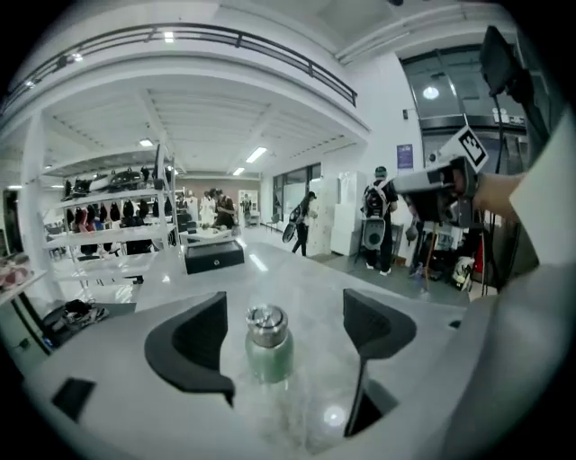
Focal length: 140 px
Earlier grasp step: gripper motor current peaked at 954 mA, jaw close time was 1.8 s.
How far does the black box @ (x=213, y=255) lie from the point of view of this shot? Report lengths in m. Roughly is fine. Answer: 0.5 metres
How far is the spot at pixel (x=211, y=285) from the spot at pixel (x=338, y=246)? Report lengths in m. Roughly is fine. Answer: 2.8 metres
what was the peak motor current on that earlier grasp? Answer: 954 mA
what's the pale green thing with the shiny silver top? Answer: a small bottle with a metallic cap
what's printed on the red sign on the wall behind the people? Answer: The sign on that wall is blue-purple, not red, and its text is too small to read.
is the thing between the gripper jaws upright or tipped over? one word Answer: Upright
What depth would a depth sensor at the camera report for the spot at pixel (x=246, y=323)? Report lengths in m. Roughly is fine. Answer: 0.3 metres
